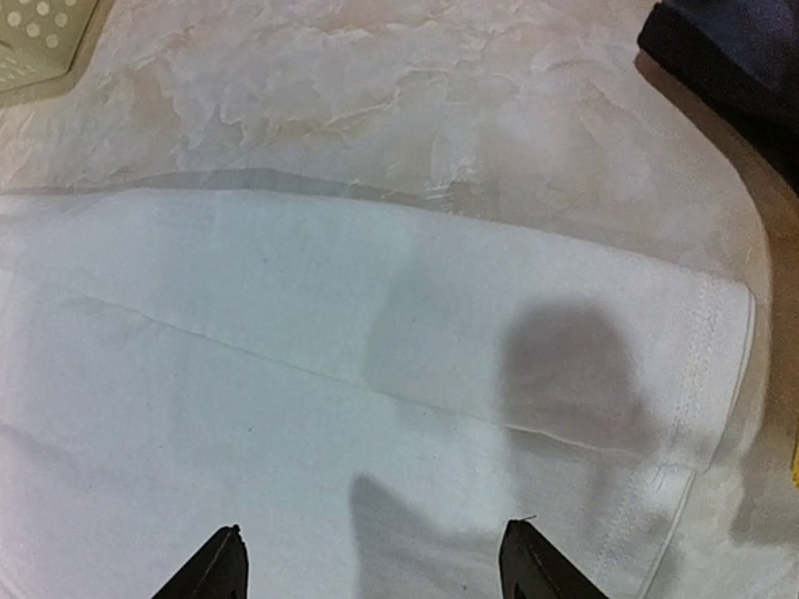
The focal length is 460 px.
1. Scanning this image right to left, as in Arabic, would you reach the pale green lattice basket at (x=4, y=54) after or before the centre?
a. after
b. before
a.
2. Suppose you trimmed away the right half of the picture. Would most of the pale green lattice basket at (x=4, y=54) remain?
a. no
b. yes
b.
